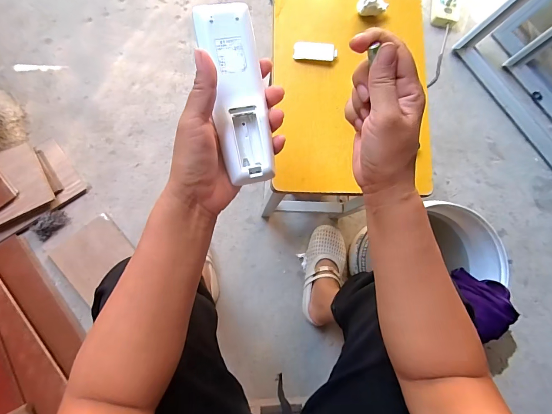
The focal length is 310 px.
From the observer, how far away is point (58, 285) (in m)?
0.784

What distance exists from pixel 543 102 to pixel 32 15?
150.7 cm

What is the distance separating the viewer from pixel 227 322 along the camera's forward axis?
0.808 metres

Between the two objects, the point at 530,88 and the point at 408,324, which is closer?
the point at 408,324

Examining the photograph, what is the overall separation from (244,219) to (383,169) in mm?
621

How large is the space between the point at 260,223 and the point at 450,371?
2.023 feet

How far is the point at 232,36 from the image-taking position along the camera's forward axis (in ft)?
0.906

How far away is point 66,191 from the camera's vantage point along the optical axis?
0.804 m

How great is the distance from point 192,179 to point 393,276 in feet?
0.680

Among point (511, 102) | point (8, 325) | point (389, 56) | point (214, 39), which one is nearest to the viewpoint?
point (389, 56)

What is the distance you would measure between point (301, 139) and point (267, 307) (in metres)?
0.526

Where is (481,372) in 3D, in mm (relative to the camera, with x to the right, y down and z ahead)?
(190, 153, 289)

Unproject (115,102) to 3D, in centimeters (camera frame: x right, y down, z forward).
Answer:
(-45.2, -29.6, 87.9)

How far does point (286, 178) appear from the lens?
436 millimetres

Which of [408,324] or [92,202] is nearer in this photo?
[408,324]

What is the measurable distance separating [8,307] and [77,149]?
41.8 cm

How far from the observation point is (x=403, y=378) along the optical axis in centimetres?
31.9

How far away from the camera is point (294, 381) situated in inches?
30.78

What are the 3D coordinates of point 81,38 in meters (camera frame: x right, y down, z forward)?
(-0.541, -0.470, 0.868)

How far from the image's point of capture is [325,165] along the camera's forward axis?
0.441 metres

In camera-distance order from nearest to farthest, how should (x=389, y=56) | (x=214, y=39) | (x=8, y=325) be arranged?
1. (x=389, y=56)
2. (x=214, y=39)
3. (x=8, y=325)

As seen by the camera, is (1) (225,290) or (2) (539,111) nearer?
(1) (225,290)

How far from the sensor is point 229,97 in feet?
0.913
